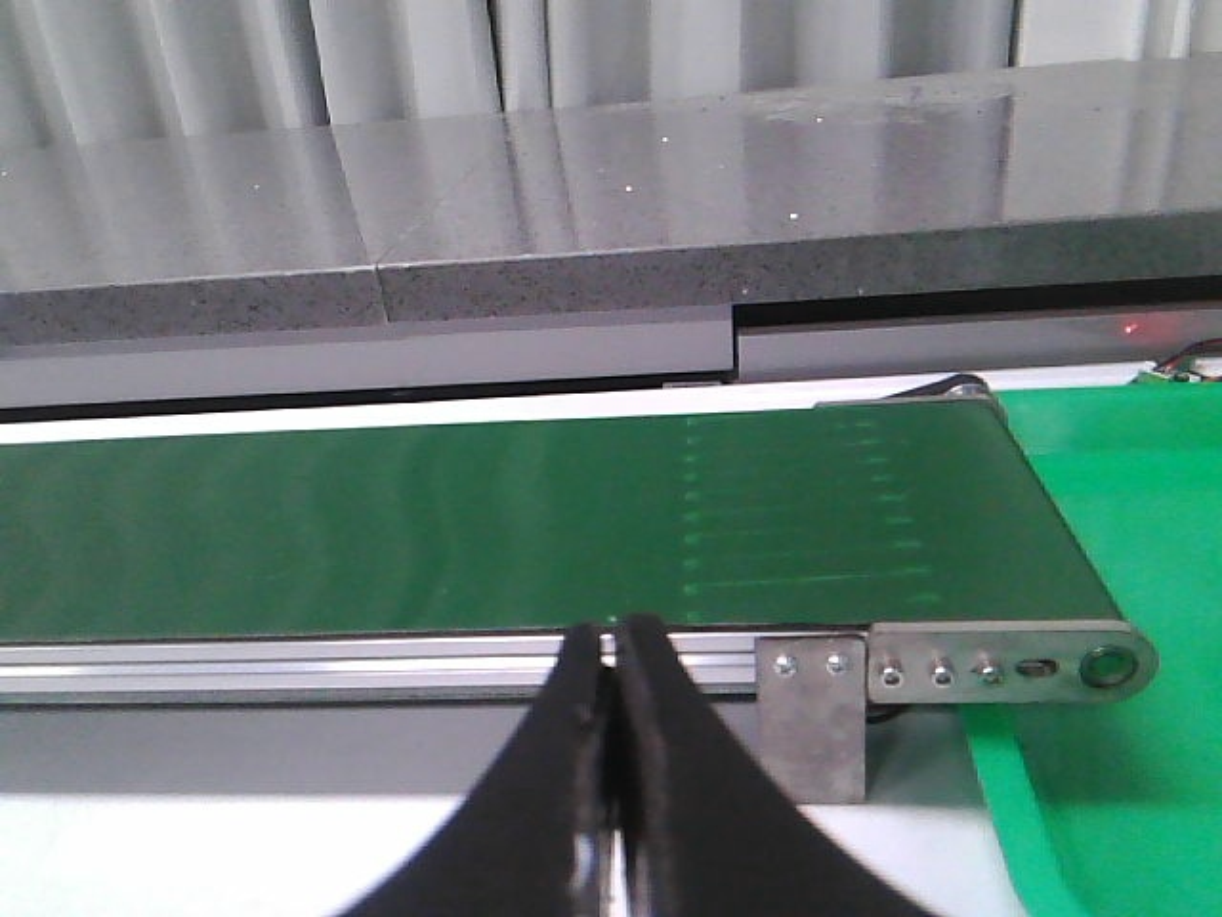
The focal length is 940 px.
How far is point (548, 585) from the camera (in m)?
0.322
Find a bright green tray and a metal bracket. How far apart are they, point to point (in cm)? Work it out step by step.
Bright green tray: pixel (1104, 793), depth ≈ 30.6 cm
Metal bracket: pixel (812, 673), depth ≈ 29.4 cm
Gap across the image ≈ 10.5 cm
Depth gap = 30.6 − 29.4 = 1.2 cm
Distance = √(gap across the image² + depth gap²) = √(10.5² + 1.2²) = 10.6 cm
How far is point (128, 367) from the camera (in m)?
0.643
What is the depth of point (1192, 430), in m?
0.479
